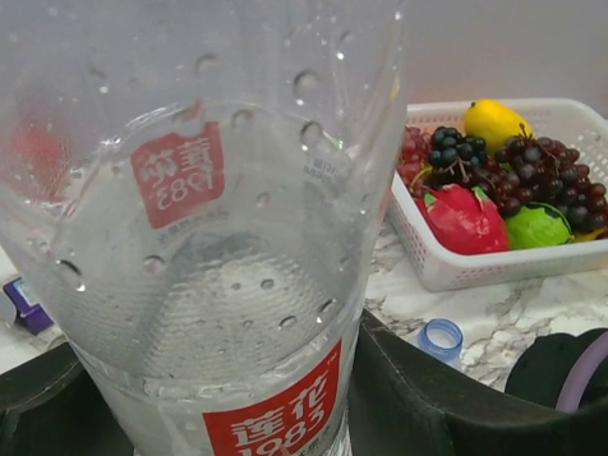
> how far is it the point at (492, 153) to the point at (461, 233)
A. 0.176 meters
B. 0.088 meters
A
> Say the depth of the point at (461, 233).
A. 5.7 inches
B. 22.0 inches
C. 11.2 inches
B
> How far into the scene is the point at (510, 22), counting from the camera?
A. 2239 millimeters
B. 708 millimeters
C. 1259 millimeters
B
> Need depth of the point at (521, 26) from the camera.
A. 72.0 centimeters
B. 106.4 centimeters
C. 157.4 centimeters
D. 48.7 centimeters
A
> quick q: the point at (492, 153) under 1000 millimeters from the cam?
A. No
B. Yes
B
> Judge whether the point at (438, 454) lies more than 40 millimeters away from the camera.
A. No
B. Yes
B
